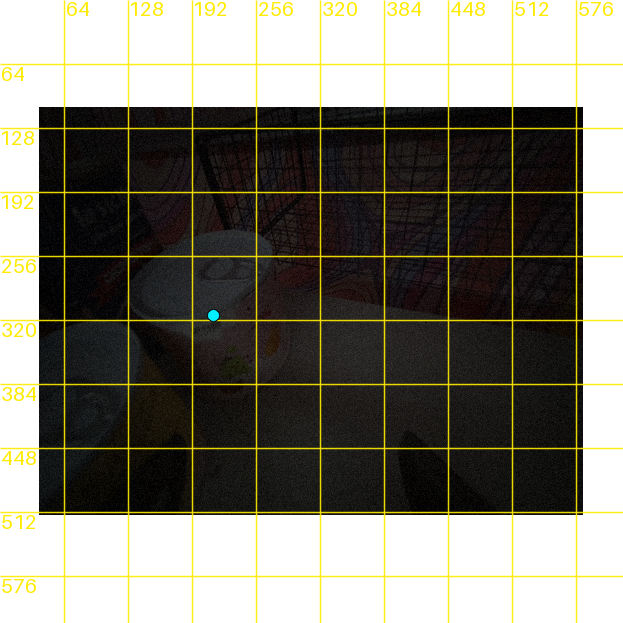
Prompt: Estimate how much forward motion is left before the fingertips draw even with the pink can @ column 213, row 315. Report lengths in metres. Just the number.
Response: 0.031

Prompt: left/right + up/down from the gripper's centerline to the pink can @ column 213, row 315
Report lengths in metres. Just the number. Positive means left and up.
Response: 0.030, 0.036

